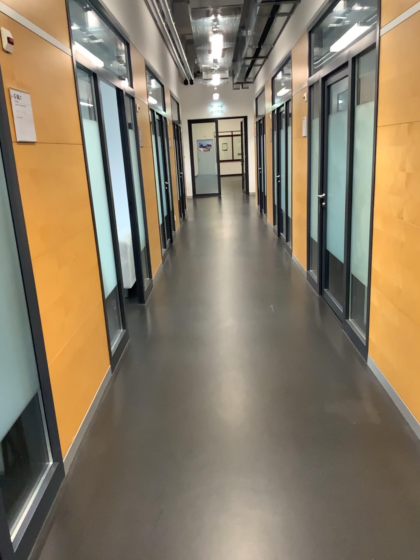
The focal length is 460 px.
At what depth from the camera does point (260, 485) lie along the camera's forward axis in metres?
2.13

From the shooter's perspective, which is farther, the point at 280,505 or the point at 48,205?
the point at 48,205

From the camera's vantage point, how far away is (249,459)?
2318mm

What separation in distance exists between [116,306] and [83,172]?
1329mm

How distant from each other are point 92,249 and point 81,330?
595 millimetres

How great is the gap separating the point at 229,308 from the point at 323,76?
230cm

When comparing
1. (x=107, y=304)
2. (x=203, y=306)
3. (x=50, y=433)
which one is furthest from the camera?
(x=203, y=306)

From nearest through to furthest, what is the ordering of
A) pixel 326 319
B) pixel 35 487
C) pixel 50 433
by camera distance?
pixel 35 487, pixel 50 433, pixel 326 319

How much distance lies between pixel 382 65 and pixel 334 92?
4.88 feet

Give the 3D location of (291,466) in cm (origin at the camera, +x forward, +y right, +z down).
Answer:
(225, 40, 93)

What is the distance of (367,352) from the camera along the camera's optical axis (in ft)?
9.99

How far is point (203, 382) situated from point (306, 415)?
754mm

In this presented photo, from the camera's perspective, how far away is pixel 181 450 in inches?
95.3

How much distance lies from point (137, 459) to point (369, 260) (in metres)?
1.79

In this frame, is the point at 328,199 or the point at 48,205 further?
the point at 328,199

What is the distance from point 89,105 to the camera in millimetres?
3076

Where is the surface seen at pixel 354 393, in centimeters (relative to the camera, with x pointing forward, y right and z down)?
(285, 89, 74)

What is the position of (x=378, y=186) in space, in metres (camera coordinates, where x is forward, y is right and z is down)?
(2.74, 1.00, -0.52)

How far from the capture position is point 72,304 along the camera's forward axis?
99.7 inches

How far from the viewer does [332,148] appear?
158 inches

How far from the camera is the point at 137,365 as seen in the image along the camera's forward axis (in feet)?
11.2

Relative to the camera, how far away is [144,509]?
2025 millimetres

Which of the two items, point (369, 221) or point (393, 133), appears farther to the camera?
point (369, 221)
